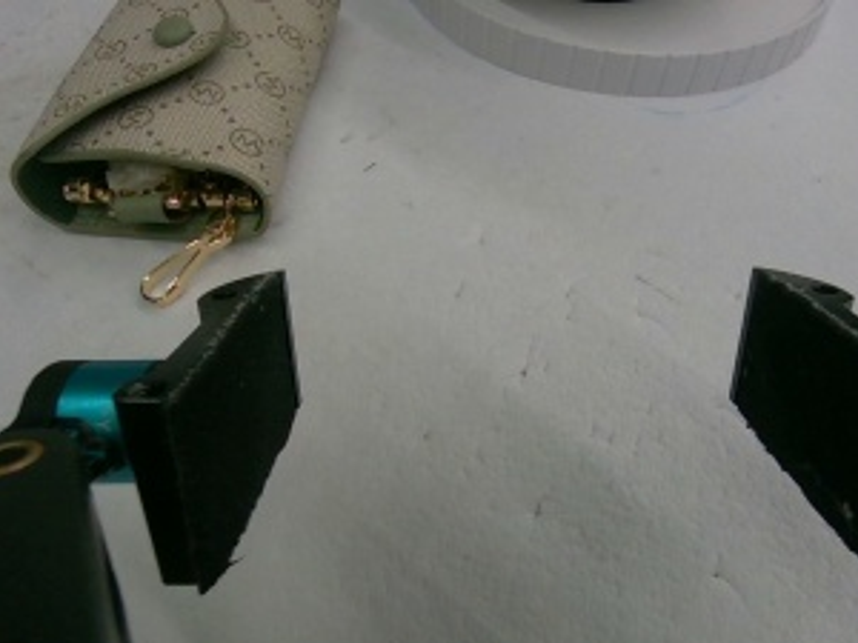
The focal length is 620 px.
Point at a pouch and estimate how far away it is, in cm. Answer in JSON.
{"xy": [153, 155], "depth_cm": 14.8}
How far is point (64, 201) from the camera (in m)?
0.160
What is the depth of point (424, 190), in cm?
17.8
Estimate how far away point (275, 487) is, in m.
0.129
